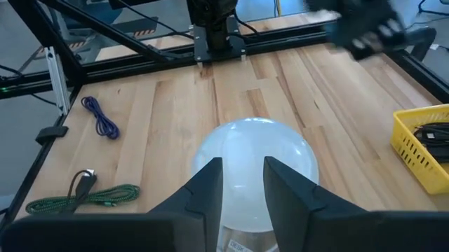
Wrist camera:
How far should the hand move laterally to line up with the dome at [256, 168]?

0.5in to the right

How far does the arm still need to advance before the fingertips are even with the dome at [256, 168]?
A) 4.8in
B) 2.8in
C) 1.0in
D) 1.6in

D) 1.6in

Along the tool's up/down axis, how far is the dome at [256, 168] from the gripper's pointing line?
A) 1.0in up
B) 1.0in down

B) 1.0in down

